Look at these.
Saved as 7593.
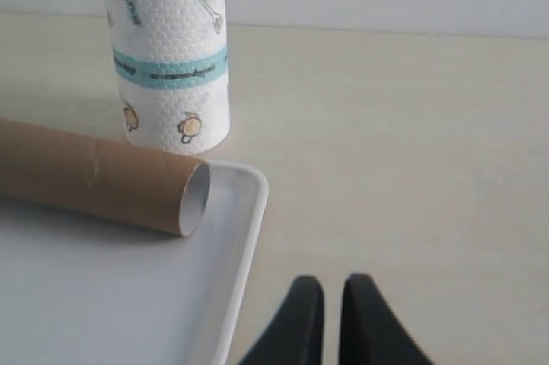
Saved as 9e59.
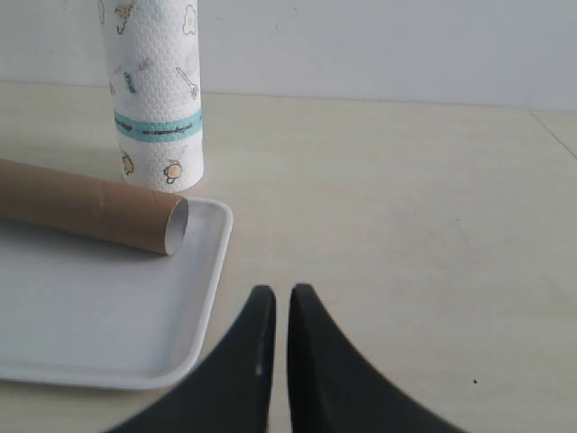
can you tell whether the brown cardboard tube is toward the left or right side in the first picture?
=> left
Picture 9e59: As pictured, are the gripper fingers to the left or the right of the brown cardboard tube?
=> right
